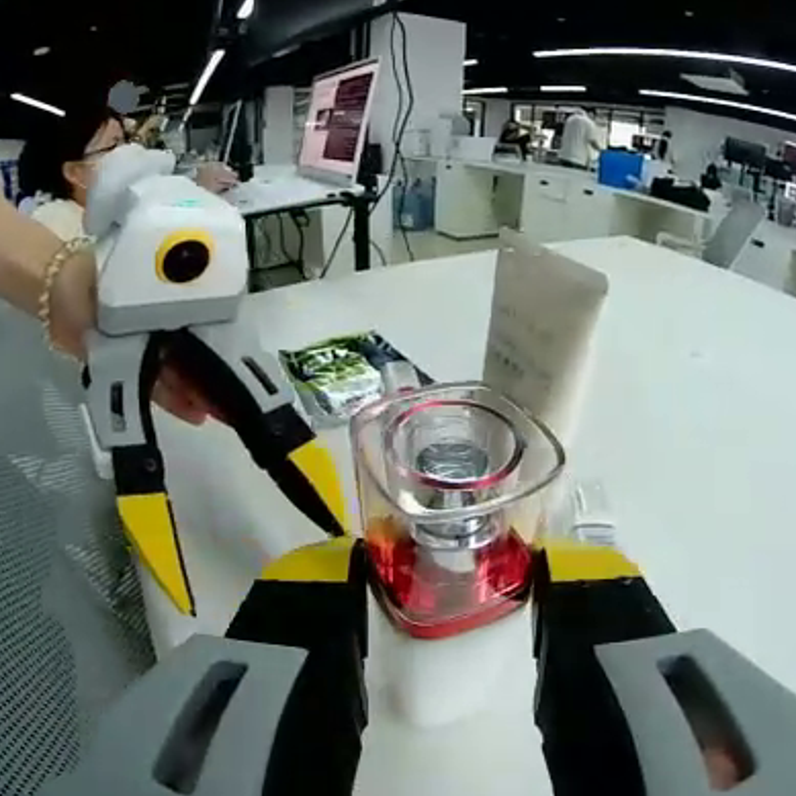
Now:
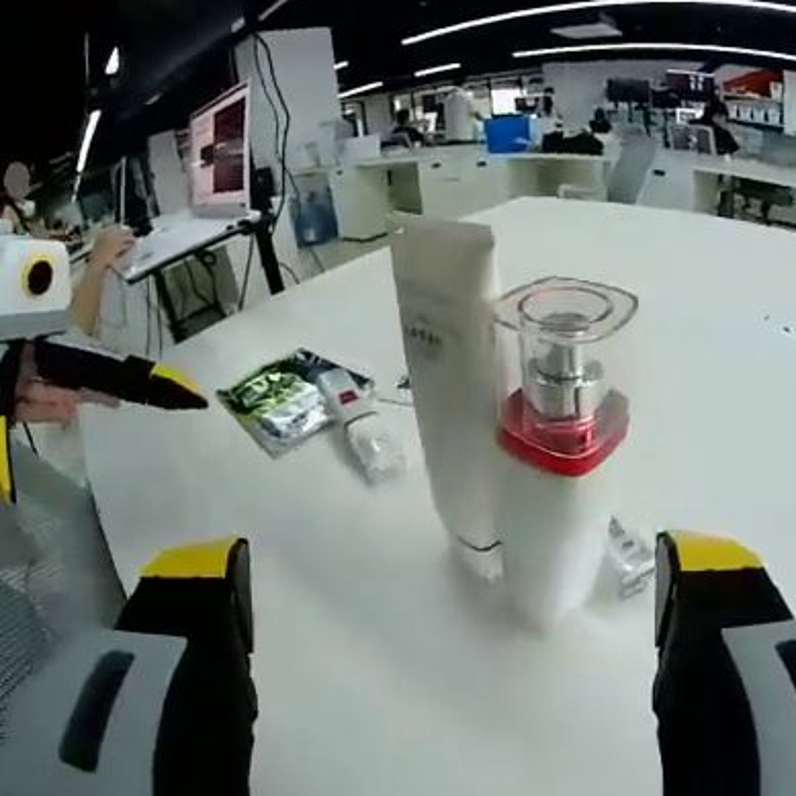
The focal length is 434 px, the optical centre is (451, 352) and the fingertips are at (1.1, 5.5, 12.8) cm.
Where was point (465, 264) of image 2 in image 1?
[571, 305]
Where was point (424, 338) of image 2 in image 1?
[507, 364]
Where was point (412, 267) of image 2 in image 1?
[513, 292]
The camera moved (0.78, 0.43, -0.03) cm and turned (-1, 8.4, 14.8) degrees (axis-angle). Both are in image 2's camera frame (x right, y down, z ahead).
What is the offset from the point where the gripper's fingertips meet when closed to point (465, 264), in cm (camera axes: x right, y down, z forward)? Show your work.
In image 1: (571, 305)
Lens distortion: too large to triangulate
Depth by eye ≈ 13.4 cm
Right of the camera = (x − centre x) × depth ÷ focal length = (465 − 451) × 13.4 ÷ 434 = 0.4 cm
Down from the camera = (y − centre y) × depth ÷ focal length = (264 − 352) × 13.4 ÷ 434 = -2.7 cm
Offset = (right, down, depth) − fingertips = (0.4, -2.7, 13.4) − (1.1, 5.5, 12.8) = (-0.7, -8.2, 0.6) cm
Would the fingertips close on that exact spot? no
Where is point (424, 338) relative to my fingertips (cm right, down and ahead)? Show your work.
In image 1: (507, 364)
Lens distortion: small
Corrected for the turn = (507, 364) rotated by (1, -8.4, -14.8) degrees = (444, 350)
Disparity in x = 444 − 424 = 20 px
Pixels from centre = 444 − 451 = -7 px
Depth = (focal length × move right − pixels from centre × move ahead) ÷ disparity = (434 × 0.78 − (-7) × (-0.03)) ÷ 20 = (338.52 − 0.21) ÷ 20 = 338.31 ÷ 20 = 16.9 cm
Right of the camera = (x − centre x) × depth ÷ focal length = (424 − 451) × 16.9 ÷ 434 = -1.1 cm
Down from the camera = (y − centre y) × depth ÷ focal length = (338 − 352) × 16.9 ÷ 434 = -0.5 cm
Offset = (right, down, depth) − fingertips = (-1.1, -0.5, 16.9) − (1.1, 5.5, 12.8) = (-2.2, -6.0, 4.1) cm
Would the fingertips close on that exact spot? no
